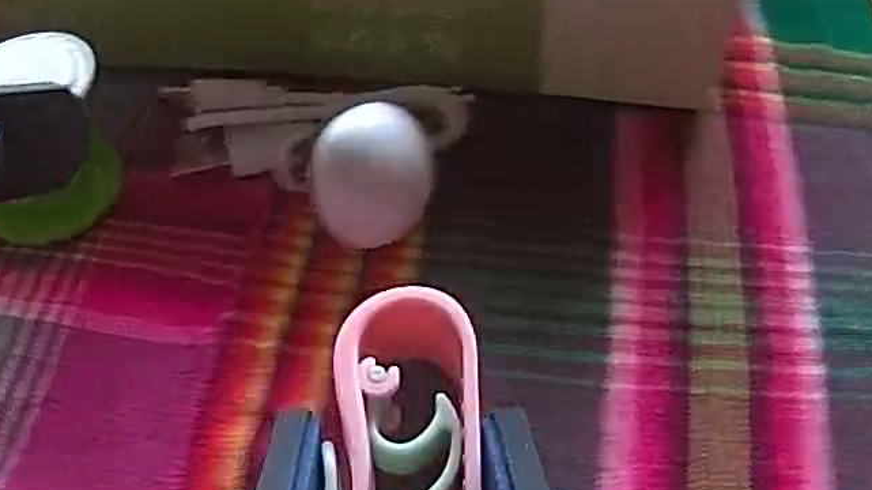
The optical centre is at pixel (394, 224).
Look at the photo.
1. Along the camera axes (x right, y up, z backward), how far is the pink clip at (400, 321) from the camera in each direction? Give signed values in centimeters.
(0.1, -1.5, -12.5)
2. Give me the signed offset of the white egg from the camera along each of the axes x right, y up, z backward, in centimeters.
(-0.3, 0.8, -14.3)
